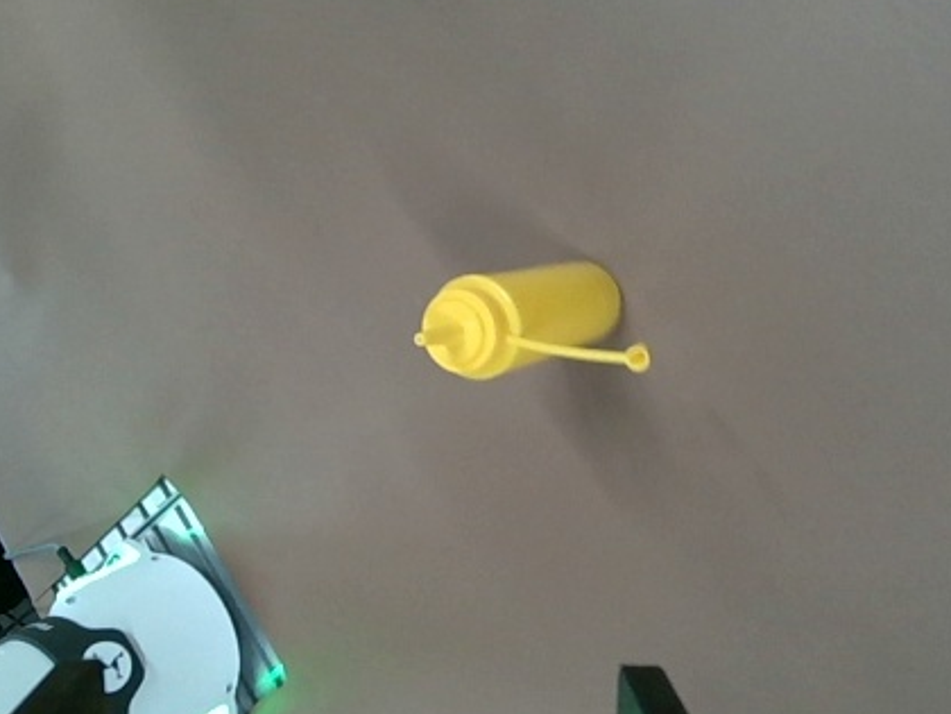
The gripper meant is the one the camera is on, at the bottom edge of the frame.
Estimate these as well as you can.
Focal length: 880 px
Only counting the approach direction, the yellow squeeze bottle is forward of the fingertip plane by 22.5 cm.
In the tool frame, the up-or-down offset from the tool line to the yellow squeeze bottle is 5.1 cm up.
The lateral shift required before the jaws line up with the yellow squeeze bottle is 4.0 cm right.
